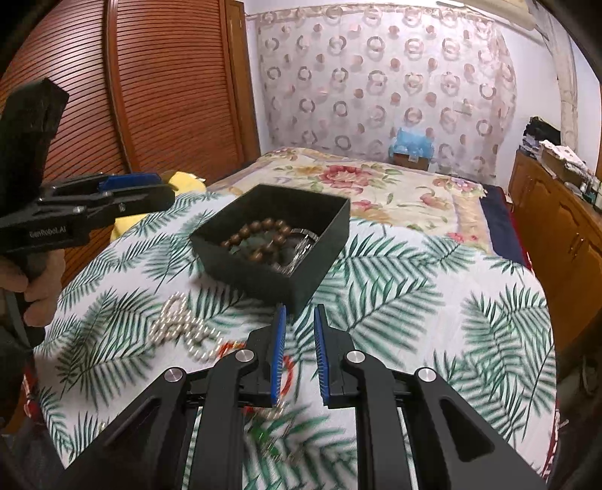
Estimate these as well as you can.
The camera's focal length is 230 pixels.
Please report the distance between the lens and the surface at x=272, y=348. Answer: 3.4 in or so.
What's the distance from my viewpoint to the surface at x=212, y=196? Answer: Roughly 16.2 in.
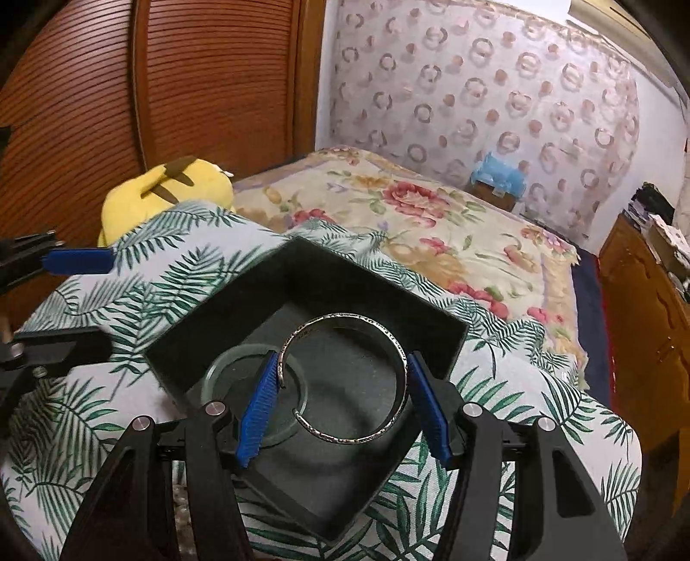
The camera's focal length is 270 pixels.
Please report the distance between the lens and the surface at x=432, y=130. Answer: 60.8 in or so.
What's the distance from my viewpoint to the surface at x=217, y=337? Answer: Roughly 6.0 in.
